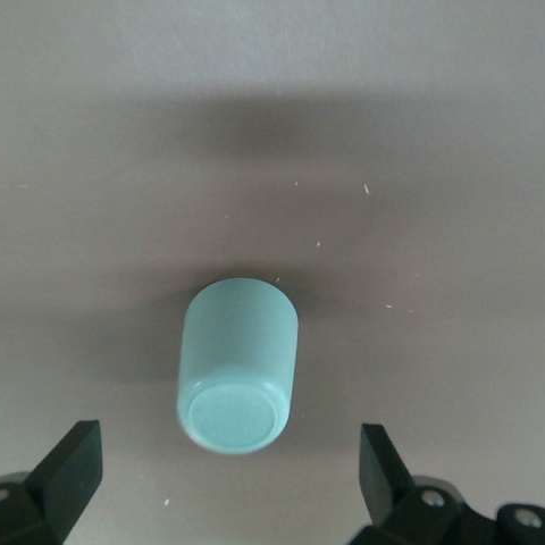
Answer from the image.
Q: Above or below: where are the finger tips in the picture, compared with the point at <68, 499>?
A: In the picture, the finger tips are above the point at <68, 499>.
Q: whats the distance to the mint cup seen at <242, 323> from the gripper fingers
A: 8.7cm away.
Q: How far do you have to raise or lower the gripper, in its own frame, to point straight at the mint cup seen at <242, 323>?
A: Go 2.3cm up.
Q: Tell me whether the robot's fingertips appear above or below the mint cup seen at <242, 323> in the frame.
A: The robot's fingertips appear below the mint cup seen at <242, 323> in the frame.
